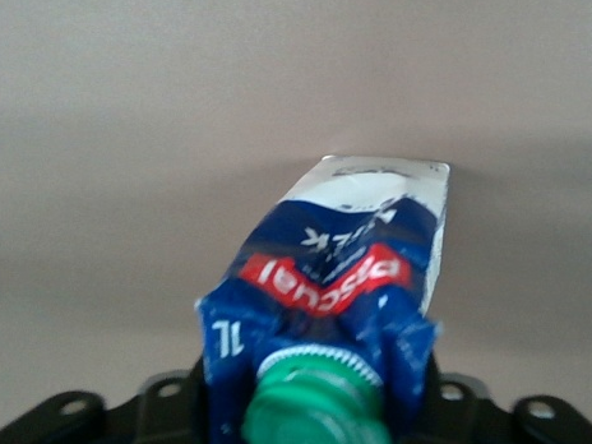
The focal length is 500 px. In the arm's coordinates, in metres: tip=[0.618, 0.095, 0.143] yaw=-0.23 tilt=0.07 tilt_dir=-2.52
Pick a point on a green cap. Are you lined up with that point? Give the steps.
Green cap: pixel (319, 416)
Going straight down, the gripper lands at: (350, 227)
Offset right in the picture ≈ 0.005 m (measured in the arm's xy plane; from this camera angle, the point appears left of the landing spot)
Offset up in the picture ≈ 0.020 m (measured in the arm's xy plane; from this camera angle, the point appears below the landing spot)
Picture right, in the arm's axes = (cos(yaw), sin(yaw)) = (cos(-0.23), sin(-0.23)) = (0.974, -0.228)
Picture up, in the arm's axes = (-sin(yaw), cos(yaw)) = (0.228, 0.974)
Move = offset right × picture right + offset up × picture up = 0.005 × (0.974, -0.228) + 0.020 × (0.228, 0.974) = (0.009, 0.018) m
New position = tip + move = (0.618, 0.095) + (0.009, 0.018) = (0.627, 0.113) m
Length of the move = √(0.009² + 0.018²) = 0.02012 m
Lined up (within 0.02 m)? 0.02012 ≥ 0.02, so no
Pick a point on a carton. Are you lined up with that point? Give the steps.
Carton: pixel (343, 271)
Going straight down, the gripper lands at: (350, 227)
Offset right in the picture ≈ 0.008 m
Offset up in the picture ≈ 0.040 m (measured in the arm's xy plane; from this camera angle, the point appears below the landing spot)
Picture right, in the arm's axes = (cos(yaw), sin(yaw)) = (cos(-0.23), sin(-0.23)) = (0.974, -0.228)
Picture up, in the arm's axes = (-sin(yaw), cos(yaw)) = (0.228, 0.974)
Move = offset right × picture right + offset up × picture up = 0.008 × (0.974, -0.228) + 0.040 × (0.228, 0.974) = (0.017, 0.037) m
New position = tip + move = (0.618, 0.095) + (0.017, 0.037) = (0.635, 0.132) m
Length of the move = √(0.017² + 0.037²) = 0.041 m
Lined up (within 0.02 m)? 0.041 ≥ 0.02, so no
